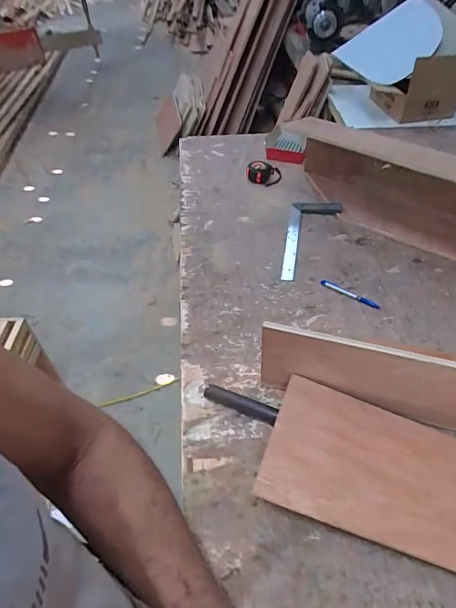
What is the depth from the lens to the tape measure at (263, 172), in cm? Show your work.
Edges: (245, 173), (281, 173)
Real size across the view ≈ 10.5 cm
Apparent size = 281 − 245 = 36 px
Focal length ≈ 420 px
Depth = focal length × real size ÷ apparent size = 420 × 10.5 ÷ 36 = 122.5 cm
